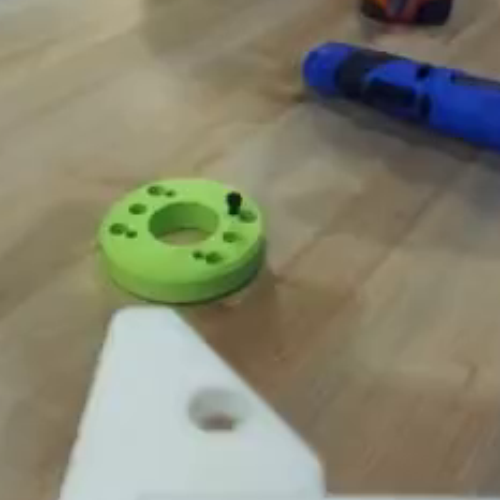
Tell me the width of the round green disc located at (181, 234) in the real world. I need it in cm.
Approximately 8.8 centimetres.

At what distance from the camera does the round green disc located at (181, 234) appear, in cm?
Approximately 44.3 centimetres.

